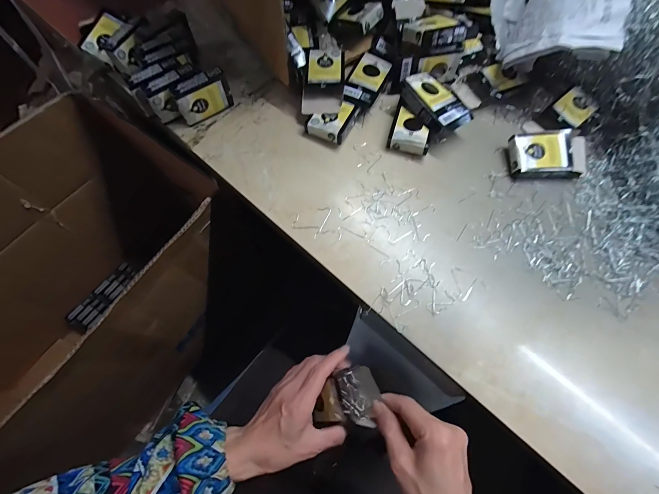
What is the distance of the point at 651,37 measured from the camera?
14.87 inches

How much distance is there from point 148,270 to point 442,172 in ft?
1.369

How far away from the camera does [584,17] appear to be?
38.5cm

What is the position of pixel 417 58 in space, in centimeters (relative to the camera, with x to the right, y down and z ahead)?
(12.0, -25.8, 43.6)

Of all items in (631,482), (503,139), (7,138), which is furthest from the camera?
(7,138)

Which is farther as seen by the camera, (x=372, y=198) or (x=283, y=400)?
(x=372, y=198)

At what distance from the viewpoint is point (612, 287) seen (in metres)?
0.381

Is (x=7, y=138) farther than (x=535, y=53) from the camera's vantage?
Yes

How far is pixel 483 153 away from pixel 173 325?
22.26 inches

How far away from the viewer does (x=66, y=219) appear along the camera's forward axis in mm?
673

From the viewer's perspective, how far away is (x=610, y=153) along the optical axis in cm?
43.4

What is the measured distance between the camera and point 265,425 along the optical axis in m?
0.329

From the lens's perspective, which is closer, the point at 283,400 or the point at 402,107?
the point at 283,400

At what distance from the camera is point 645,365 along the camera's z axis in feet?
1.158

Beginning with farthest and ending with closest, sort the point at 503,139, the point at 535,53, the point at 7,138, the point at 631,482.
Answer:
the point at 7,138 > the point at 503,139 > the point at 535,53 > the point at 631,482

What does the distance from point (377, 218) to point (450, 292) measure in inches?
4.93

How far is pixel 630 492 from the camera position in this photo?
0.314 metres

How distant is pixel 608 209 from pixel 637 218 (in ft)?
0.104

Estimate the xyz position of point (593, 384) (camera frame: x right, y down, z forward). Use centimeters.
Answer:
(28.9, 15.1, 34.9)

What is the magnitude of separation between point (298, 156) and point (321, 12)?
21.7 cm

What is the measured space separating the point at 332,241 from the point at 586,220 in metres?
0.330

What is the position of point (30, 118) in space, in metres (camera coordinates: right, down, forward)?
(-0.495, -0.213, 0.528)

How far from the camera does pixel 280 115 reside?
1.528 feet
